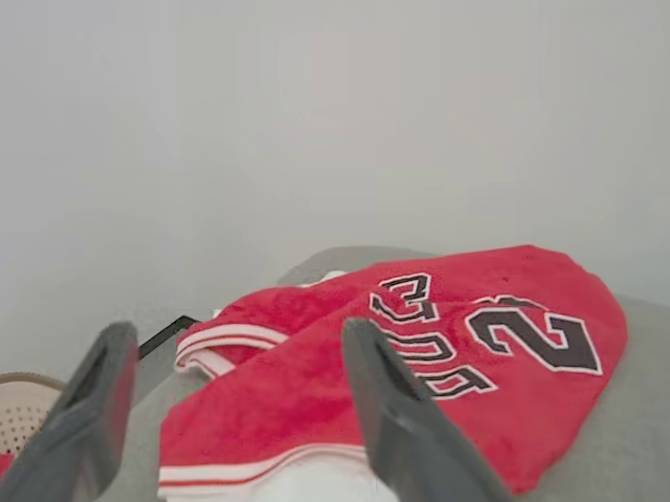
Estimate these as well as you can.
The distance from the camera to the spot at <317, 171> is 73.9 cm.
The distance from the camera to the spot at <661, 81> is 55.3 cm.
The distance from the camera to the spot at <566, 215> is 63.6 cm.
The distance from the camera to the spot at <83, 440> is 7.2 cm.
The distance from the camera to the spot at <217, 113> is 76.7 cm.
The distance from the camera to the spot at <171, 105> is 82.2 cm.
